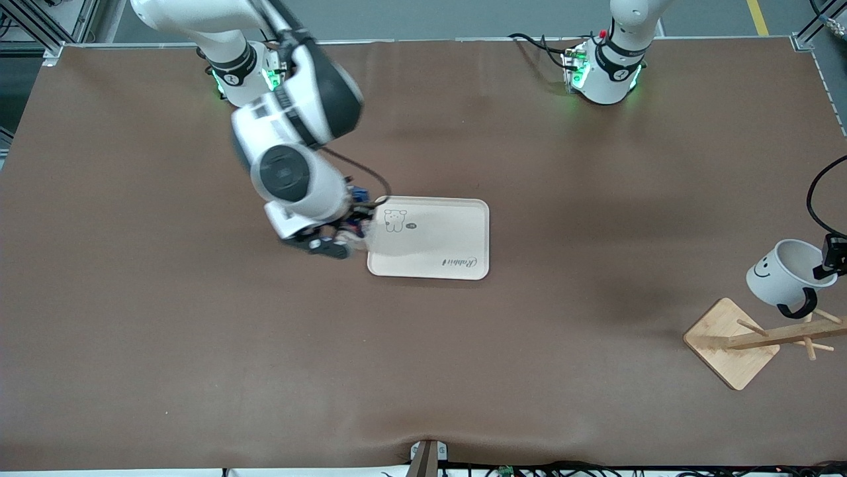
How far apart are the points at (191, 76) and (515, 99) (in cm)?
98.5
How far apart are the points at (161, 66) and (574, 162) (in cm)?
127.5
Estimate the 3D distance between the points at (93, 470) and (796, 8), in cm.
362.2
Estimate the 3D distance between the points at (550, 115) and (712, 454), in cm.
91.6
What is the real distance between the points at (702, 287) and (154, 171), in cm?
147.7
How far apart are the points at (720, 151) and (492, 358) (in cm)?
86.2
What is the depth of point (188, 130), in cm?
125.6
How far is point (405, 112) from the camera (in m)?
1.256
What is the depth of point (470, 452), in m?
0.942
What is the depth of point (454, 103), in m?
1.270
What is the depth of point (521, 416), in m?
0.978
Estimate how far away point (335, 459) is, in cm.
95.1
